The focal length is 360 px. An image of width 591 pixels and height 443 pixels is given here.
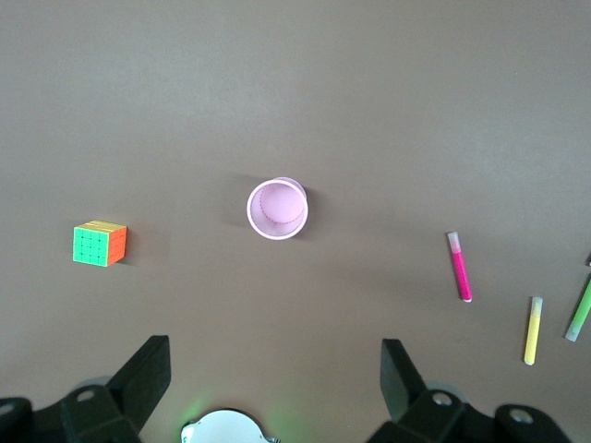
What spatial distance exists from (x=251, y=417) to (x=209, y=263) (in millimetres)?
328

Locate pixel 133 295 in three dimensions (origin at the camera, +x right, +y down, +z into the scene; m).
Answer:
(-0.310, 0.133, 0.670)

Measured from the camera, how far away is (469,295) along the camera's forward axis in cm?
63.1

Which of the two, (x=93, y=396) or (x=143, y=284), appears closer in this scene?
(x=93, y=396)

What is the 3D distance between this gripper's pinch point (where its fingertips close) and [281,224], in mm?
452

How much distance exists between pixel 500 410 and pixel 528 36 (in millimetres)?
646

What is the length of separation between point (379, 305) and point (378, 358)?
108 millimetres

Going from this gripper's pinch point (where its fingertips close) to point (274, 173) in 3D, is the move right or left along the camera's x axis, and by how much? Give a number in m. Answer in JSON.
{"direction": "left", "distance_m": 0.030}

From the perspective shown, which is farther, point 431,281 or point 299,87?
point 431,281

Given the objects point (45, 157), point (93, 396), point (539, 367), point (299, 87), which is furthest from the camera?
point (539, 367)

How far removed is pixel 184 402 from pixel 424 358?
1.572ft

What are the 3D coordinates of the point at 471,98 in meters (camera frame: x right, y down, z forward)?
(0.281, -0.207, 0.576)

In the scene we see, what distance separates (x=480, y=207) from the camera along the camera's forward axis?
611mm

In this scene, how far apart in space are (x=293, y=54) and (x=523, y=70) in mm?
368

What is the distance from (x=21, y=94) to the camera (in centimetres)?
60.5

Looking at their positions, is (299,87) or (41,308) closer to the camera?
(299,87)

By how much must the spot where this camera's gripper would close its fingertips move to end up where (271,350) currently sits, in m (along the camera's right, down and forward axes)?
(-0.040, 0.176, 0.516)

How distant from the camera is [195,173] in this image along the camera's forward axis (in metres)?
0.62

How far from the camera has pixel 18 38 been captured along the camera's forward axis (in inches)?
23.14

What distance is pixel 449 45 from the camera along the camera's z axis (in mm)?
562

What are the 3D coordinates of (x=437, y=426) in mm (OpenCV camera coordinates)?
(36, 52, 92)

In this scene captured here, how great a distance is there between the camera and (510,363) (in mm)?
665

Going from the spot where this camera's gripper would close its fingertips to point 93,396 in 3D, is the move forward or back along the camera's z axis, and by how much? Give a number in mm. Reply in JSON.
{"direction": "back", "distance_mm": 59}

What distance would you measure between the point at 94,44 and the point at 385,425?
705mm

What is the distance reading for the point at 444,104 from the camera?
0.58m

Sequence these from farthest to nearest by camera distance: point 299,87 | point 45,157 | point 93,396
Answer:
point 45,157 > point 299,87 > point 93,396

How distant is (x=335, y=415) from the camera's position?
2.305ft
